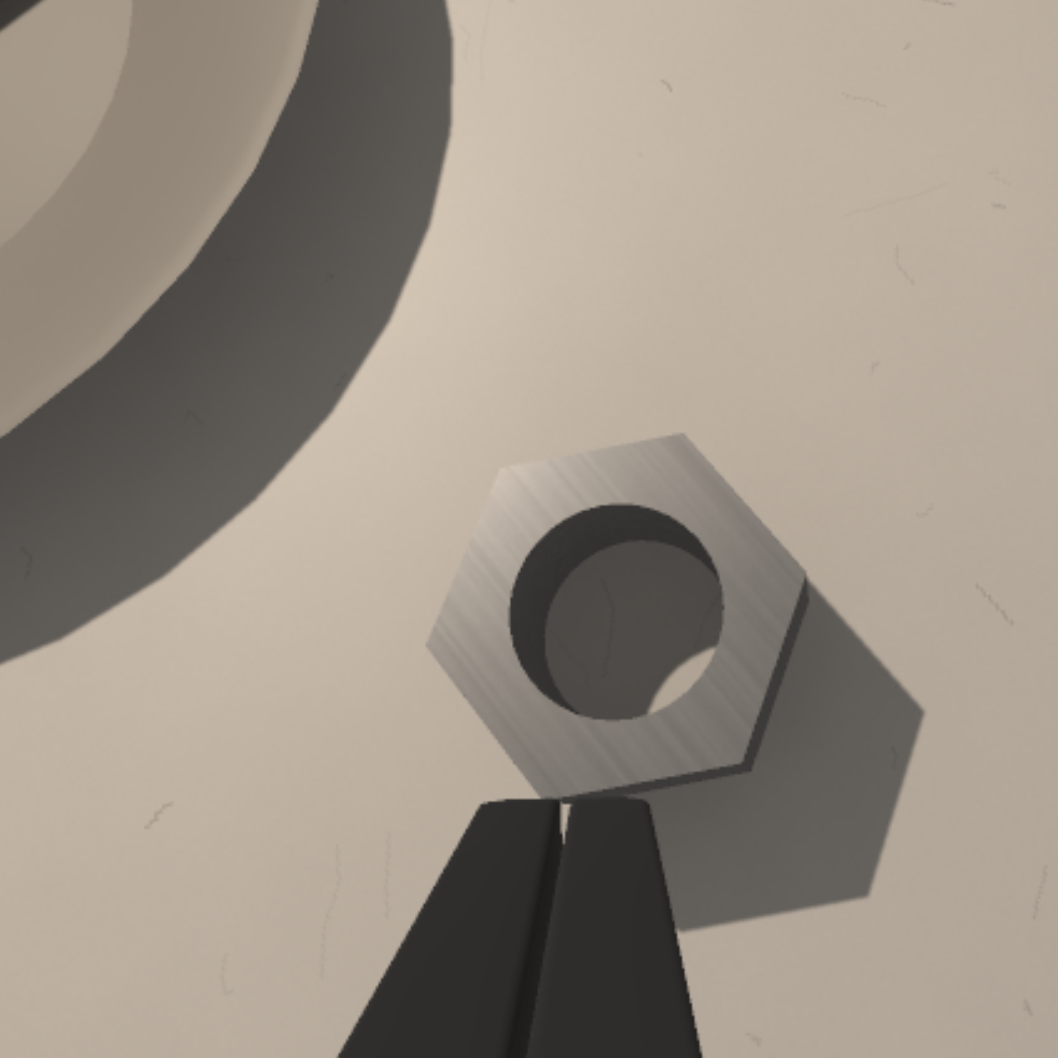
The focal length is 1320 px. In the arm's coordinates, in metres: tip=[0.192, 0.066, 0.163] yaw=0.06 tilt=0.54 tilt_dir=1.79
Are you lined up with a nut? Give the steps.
Nut: pixel (524, 586)
Spot straight below the gripper: (661, 829)
Error right in the image ≈ -0.014 m
Error up in the image ≈ 0.028 m
Image right, in the arm's axes = (cos(yaw), sin(yaw)) = (cos(0.06), sin(0.06)) = (0.998, 0.060)
Image up, in the arm's axes = (-sin(yaw), cos(yaw)) = (-0.060, 0.998)
Move = error right × image right + error up × image up = -0.014 × (0.998, 0.060) + 0.028 × (-0.060, 0.998) = (-0.016, 0.027) m
Target = tip + move = (0.192, 0.066) + (-0.016, 0.027) = (0.176, 0.093) m
Distance to move = √((-0.016)² + 0.027²) = 0.031 m
Lined up (within 0.02 m)? 0.031 ≥ 0.02, so no
